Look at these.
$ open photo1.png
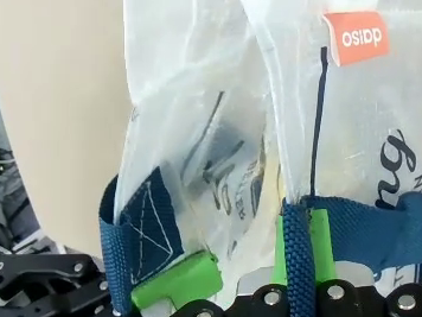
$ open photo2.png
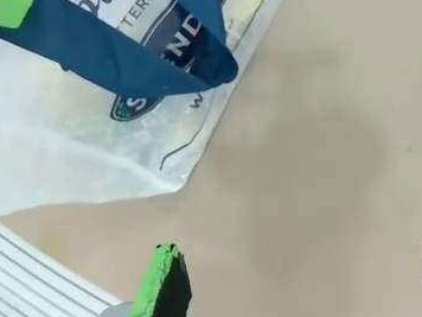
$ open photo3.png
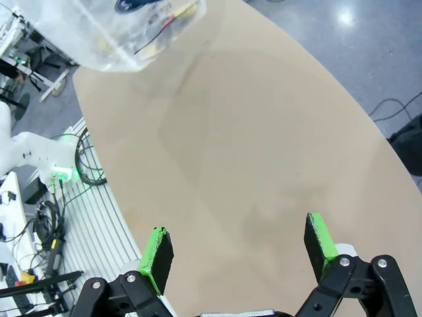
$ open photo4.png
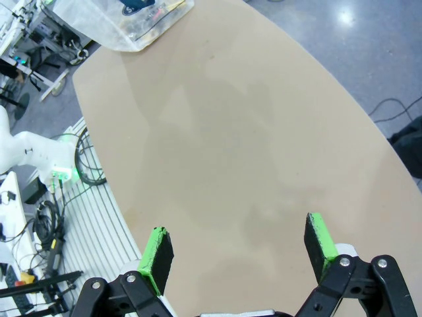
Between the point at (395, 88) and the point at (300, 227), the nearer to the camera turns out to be the point at (300, 227).
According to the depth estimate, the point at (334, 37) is 903 millimetres from the camera.
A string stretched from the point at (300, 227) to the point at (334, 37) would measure 970 millimetres.
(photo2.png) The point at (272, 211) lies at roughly 424 millimetres from the camera.
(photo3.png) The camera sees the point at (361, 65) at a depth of 844 millimetres.
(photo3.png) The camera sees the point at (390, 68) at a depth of 790 millimetres.
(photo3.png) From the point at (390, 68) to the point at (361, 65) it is 148 millimetres.
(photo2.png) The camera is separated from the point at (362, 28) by 391 millimetres.
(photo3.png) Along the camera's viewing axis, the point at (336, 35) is 902 millimetres out.
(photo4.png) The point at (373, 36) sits 833 millimetres from the camera.
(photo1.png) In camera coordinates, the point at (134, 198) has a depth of 135 millimetres.
